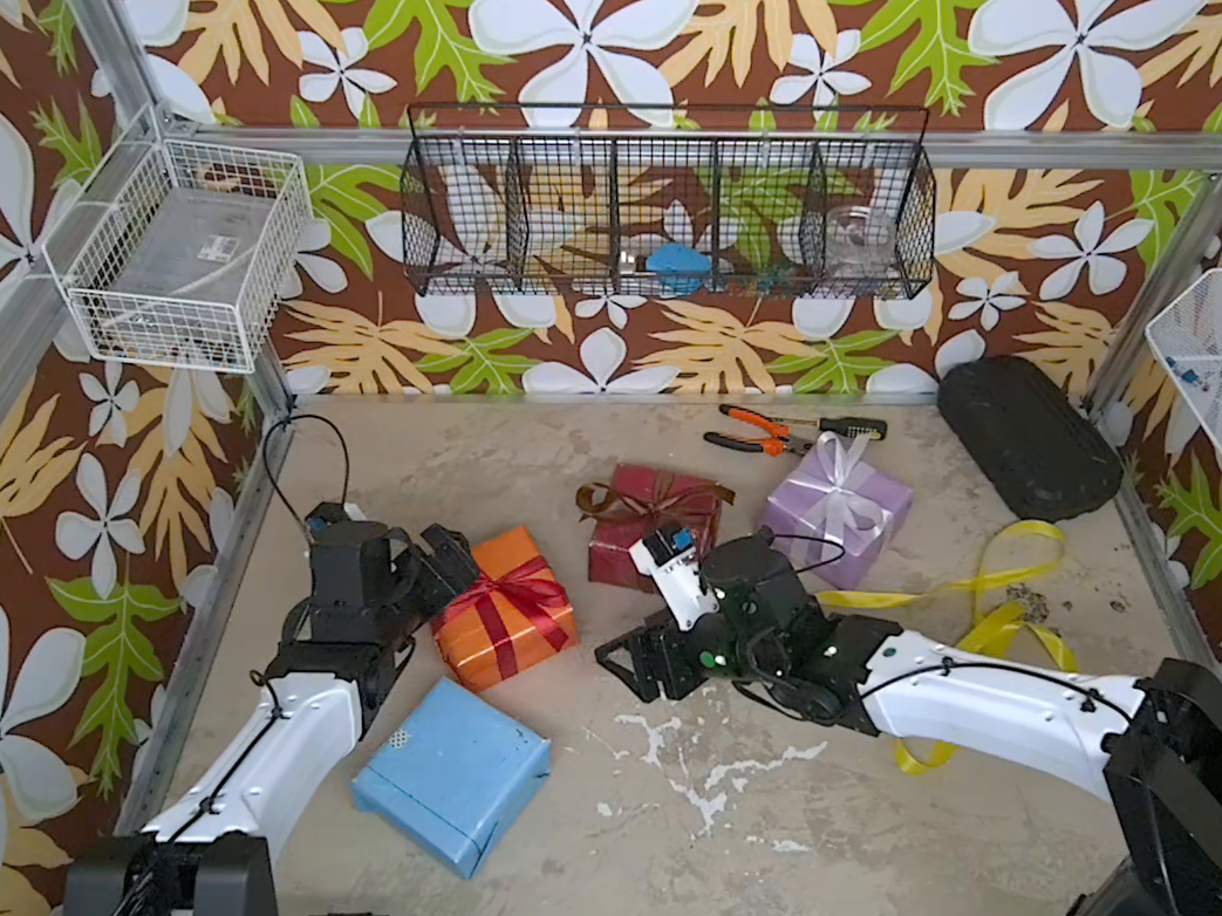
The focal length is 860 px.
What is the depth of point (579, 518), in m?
1.025
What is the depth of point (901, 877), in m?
0.832
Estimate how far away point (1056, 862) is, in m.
0.840
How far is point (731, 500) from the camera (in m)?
1.047
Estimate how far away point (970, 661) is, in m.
0.574
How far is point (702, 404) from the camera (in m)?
1.244
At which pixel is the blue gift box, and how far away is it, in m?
(452, 776), 0.823 m
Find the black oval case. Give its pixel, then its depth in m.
(1015, 424), 1.132 m
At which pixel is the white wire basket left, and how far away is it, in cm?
(179, 250), 87.0 cm
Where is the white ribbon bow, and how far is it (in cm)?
(840, 466), 103.2 cm
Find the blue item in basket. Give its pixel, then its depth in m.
(676, 265), 0.961 m
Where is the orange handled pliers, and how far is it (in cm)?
(779, 441), 115.9 cm
